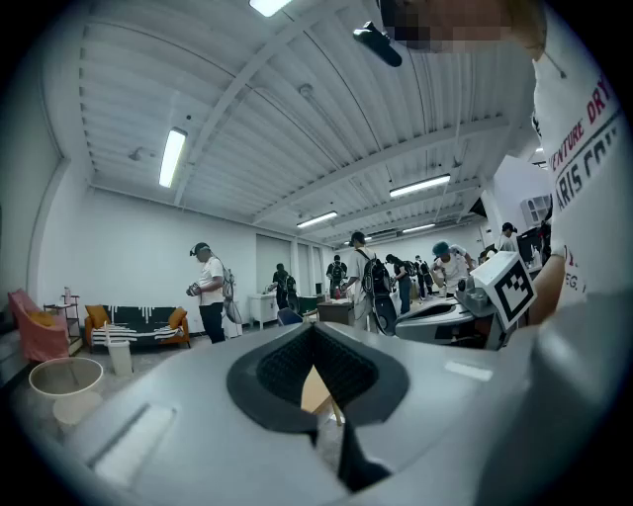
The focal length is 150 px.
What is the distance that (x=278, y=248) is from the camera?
4728 mm

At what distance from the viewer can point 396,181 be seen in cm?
267.7

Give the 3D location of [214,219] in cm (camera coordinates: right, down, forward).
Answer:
(-238.3, -74.3, 313.3)

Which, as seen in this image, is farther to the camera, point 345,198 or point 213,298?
point 345,198

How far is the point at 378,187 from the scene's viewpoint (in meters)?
2.912

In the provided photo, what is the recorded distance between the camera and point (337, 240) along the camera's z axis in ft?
17.468

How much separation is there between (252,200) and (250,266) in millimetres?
1732

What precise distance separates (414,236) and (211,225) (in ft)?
20.194

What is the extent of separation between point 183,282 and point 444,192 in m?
5.972

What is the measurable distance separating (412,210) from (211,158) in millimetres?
5142

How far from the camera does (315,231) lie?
15.780ft

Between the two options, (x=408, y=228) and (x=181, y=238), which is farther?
(x=408, y=228)

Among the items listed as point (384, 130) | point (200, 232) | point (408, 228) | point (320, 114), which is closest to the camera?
point (320, 114)

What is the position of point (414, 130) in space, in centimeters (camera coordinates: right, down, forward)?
(135.6, -162.0, 144.9)

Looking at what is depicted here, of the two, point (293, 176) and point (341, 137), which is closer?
point (341, 137)

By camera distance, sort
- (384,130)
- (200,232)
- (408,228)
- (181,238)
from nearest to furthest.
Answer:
(384,130)
(181,238)
(200,232)
(408,228)

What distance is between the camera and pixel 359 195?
3207 mm

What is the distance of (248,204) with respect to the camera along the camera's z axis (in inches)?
125.09

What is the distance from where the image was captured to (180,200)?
2.211 m

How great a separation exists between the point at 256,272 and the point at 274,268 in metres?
0.640

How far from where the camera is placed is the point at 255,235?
4.063 meters

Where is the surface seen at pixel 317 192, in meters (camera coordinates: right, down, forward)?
(0.071, -1.085, 2.636)

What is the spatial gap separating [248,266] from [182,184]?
2446 mm
